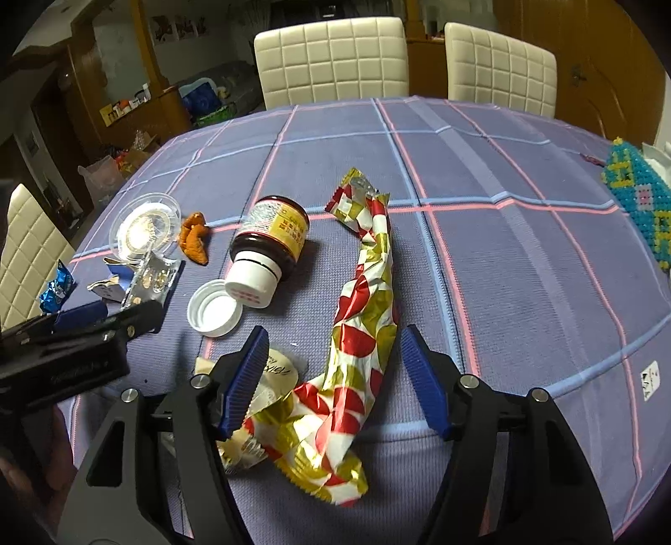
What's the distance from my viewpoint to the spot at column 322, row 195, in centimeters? 23.1 cm
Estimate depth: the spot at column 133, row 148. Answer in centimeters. 153.7 cm
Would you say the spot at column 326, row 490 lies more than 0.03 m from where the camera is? Yes
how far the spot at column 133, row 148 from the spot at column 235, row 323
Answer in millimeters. 2430 mm
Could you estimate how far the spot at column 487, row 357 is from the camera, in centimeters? 12.4 cm
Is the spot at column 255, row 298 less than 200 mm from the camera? Yes
